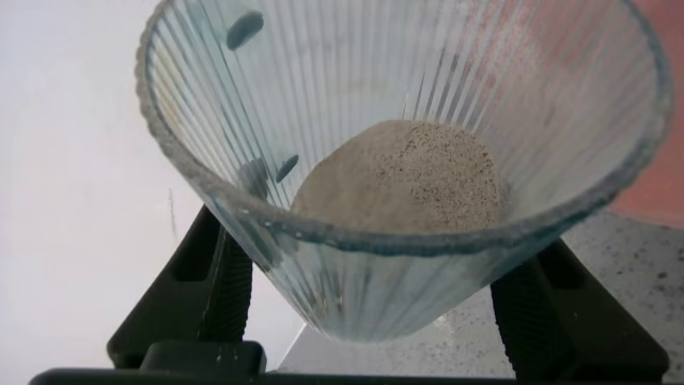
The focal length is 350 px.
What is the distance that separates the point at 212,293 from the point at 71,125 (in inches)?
11.18

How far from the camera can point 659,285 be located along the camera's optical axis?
16.5cm

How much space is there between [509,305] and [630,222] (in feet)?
0.437

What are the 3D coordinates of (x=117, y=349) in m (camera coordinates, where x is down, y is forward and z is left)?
(0.030, 0.064, 0.041)

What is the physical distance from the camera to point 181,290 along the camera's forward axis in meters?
0.075

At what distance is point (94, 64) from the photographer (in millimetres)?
261

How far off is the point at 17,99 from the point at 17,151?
0.043m

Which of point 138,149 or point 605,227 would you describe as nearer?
point 605,227

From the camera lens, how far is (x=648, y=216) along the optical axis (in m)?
0.110

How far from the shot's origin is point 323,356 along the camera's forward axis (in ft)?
2.165

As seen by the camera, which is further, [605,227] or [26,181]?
[26,181]

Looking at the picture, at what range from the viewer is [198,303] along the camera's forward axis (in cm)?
7.2

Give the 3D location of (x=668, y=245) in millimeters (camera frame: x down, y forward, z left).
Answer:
(25, 161, -157)

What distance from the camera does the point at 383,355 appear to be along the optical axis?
1.435 feet

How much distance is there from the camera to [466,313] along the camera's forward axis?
0.959 ft

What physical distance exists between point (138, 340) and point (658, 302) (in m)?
0.221

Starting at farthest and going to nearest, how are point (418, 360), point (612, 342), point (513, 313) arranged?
point (418, 360)
point (513, 313)
point (612, 342)
